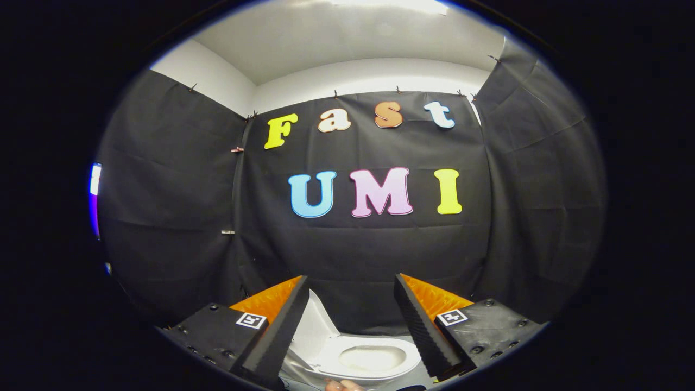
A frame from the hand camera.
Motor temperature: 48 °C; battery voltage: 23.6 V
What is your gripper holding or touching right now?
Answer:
Nothing that I can see.
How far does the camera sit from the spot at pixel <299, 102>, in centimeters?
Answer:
Approx. 135.1 centimetres
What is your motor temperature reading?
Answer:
My motor temperature reads 48 °C.
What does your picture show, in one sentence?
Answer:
It shows a fisheye view of a white toilet in front of black curtains decorated with colourful letters, with gripper jaws in the foreground.
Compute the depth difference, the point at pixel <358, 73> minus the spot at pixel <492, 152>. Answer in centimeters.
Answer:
Approx. 46.2 centimetres
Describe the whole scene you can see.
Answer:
Black cloth hangs around the space, with colourful letters spelling "Fast UMI" on the cloth at the back. A white toilet sits below, between the two orange-and-black jaws of the gripper. Above the cloth, a pale wall and ceiling with a bright light are visible.
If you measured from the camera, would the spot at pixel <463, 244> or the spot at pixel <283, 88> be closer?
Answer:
The spot at pixel <463, 244>
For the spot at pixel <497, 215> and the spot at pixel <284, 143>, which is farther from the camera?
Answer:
The spot at pixel <284, 143>
